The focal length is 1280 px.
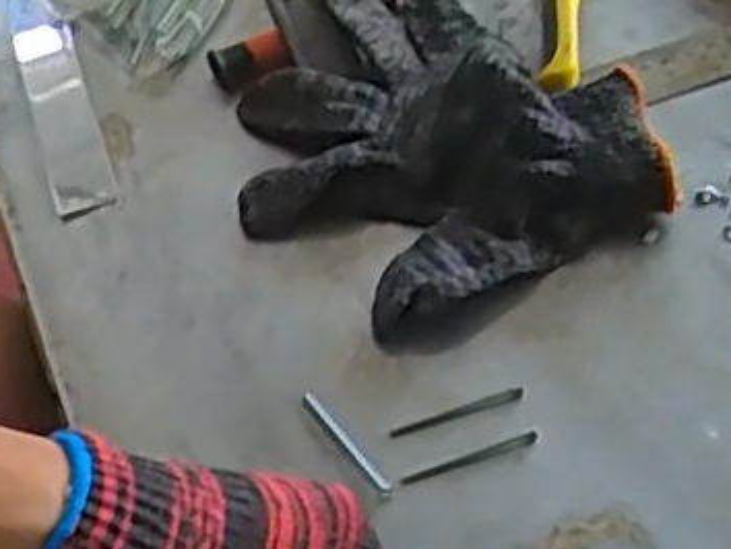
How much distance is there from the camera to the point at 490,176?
50.0 cm

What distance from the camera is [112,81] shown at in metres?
0.571

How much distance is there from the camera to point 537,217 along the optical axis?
19.68 inches

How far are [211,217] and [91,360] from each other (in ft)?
0.253

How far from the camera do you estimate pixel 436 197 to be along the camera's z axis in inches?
20.02

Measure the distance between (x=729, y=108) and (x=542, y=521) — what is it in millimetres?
209

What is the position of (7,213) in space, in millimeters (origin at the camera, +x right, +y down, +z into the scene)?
(-149, -26, 534)

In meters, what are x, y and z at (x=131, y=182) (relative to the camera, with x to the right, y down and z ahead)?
(-0.099, -0.039, 0.538)

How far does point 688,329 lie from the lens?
1.570 ft

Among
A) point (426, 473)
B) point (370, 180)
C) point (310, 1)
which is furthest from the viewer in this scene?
point (310, 1)

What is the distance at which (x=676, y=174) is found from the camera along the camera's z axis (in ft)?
1.618

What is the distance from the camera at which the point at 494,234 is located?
0.491 meters

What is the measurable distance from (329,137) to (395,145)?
0.029 meters

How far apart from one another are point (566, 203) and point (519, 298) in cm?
4.2

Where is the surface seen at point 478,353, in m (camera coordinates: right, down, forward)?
(0.042, 0.030, 0.477)

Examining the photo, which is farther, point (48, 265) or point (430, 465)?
point (48, 265)

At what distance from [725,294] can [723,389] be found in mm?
42

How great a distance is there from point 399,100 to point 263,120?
6.1 centimetres

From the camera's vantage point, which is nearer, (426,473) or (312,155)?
(426,473)

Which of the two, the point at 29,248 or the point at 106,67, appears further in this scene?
the point at 106,67

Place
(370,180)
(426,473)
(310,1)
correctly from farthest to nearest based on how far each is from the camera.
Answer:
(310,1)
(370,180)
(426,473)

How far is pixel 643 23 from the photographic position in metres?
0.573

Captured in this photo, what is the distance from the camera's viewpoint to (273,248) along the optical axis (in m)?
0.513
